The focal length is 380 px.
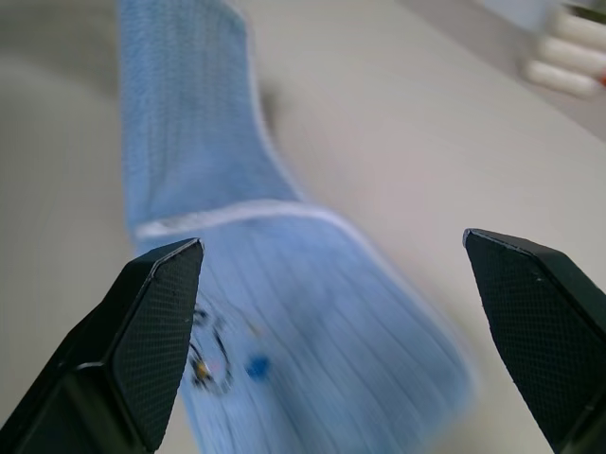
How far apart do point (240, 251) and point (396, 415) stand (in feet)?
0.374

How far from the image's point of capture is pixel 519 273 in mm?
78

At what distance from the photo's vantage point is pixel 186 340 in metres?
0.088

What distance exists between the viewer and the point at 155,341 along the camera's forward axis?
7.0 cm

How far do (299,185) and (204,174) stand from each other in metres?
0.065

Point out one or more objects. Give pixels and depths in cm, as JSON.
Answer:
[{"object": "towel", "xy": [238, 313], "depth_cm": 18.8}]

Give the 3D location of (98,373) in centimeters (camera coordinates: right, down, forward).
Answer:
(-3.0, 2.2, 5.5)

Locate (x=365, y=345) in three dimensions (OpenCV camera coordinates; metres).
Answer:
(0.033, 0.059, 0.187)

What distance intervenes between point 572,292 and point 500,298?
0.073 ft

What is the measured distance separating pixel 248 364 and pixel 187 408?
31 millimetres

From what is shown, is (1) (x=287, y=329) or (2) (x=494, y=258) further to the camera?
(1) (x=287, y=329)

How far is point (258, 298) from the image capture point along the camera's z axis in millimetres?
195

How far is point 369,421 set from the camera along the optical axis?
0.538 feet

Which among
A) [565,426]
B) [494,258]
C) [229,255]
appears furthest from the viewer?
[229,255]

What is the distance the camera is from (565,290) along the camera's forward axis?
0.214 ft

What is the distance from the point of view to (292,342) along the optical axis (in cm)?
18.2

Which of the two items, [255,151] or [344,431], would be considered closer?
[344,431]

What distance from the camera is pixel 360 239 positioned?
237 millimetres
